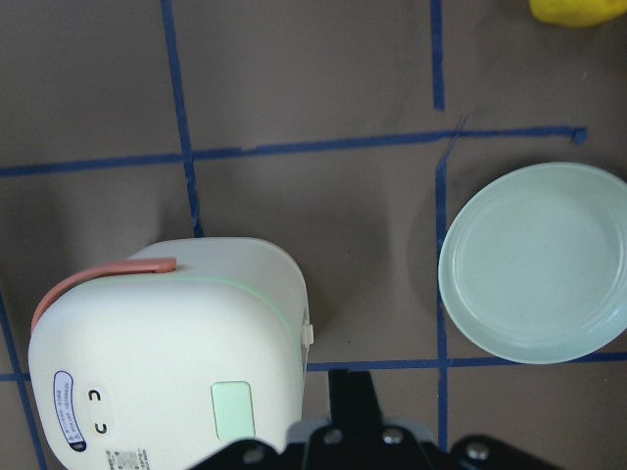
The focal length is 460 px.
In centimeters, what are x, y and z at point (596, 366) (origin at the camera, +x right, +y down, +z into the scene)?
(28.6, 13.5, 46.3)

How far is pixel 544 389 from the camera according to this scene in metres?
0.474

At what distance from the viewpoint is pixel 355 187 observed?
0.439 meters

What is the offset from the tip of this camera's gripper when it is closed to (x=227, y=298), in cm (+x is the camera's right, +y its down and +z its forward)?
(-6.9, -1.6, 13.8)

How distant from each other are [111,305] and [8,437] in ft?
1.377

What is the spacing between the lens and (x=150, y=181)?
456 mm

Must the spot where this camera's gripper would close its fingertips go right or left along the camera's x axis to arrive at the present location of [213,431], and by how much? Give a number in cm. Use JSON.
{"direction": "left", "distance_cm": 8.1}

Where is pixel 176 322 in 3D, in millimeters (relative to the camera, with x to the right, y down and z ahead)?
(-89, 56, 292)

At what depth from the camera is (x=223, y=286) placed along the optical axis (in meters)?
0.304

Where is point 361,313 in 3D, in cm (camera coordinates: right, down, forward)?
(4.7, 8.1, 47.1)

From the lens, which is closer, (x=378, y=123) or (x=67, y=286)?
(x=67, y=286)

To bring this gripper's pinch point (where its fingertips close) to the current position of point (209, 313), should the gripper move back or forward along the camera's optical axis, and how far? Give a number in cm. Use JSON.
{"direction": "forward", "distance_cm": 13.2}

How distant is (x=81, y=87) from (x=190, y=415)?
328 millimetres

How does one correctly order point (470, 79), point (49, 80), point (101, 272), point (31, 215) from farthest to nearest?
point (31, 215) > point (49, 80) > point (470, 79) > point (101, 272)

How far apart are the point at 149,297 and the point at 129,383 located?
0.060 meters

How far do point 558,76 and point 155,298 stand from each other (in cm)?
38.0

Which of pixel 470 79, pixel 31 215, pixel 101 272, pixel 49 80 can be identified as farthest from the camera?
pixel 31 215

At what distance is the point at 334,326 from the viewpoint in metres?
0.477

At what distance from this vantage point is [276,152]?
0.437m

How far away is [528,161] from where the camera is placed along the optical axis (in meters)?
0.420

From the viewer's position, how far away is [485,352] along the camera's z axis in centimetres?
46.9

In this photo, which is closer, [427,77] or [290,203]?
[427,77]

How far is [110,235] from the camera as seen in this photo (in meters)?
0.476

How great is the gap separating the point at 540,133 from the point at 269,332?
30.3 cm

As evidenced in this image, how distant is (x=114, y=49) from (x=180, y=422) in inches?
13.33

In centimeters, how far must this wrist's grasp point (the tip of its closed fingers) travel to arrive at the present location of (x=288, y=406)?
16.0

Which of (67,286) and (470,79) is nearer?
(67,286)
